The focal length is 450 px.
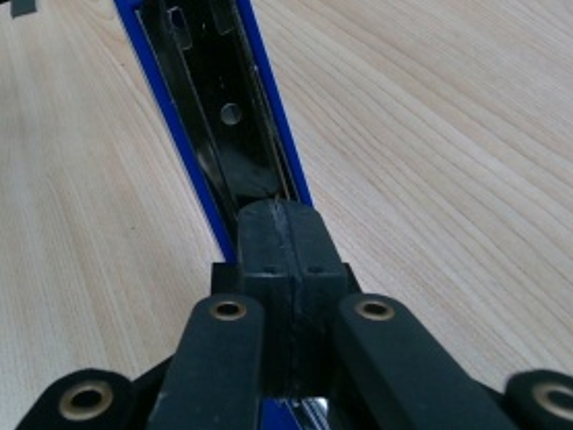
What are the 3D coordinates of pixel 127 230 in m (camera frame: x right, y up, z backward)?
(-0.073, -0.007, -0.198)

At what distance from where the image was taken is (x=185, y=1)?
78 millimetres

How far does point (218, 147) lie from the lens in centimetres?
9.3

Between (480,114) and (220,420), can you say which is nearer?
(220,420)

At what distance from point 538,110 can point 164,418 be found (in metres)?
0.24

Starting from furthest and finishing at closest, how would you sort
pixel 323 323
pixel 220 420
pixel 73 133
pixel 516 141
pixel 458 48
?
1. pixel 458 48
2. pixel 73 133
3. pixel 516 141
4. pixel 323 323
5. pixel 220 420

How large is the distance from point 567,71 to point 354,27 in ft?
0.39

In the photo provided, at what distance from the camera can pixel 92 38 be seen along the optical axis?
1.005ft

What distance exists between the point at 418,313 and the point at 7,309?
16.4 centimetres

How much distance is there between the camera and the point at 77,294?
0.18 metres

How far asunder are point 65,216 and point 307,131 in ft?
0.41

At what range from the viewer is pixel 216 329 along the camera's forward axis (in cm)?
6.2

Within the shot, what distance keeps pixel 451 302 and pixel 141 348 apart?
0.12 metres

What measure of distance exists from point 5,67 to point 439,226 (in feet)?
0.98

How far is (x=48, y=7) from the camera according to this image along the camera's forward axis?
1.124ft

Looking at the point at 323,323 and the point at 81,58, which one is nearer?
the point at 323,323

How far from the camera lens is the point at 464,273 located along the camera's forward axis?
0.580ft

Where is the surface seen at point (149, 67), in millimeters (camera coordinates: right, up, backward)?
(-26, 28, -82)

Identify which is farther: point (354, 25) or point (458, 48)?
point (354, 25)

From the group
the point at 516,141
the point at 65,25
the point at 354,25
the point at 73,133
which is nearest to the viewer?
the point at 516,141

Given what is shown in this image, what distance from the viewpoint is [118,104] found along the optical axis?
0.843 ft

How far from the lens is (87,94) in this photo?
0.869 feet

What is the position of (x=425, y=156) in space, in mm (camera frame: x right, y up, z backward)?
(63, 27, -215)
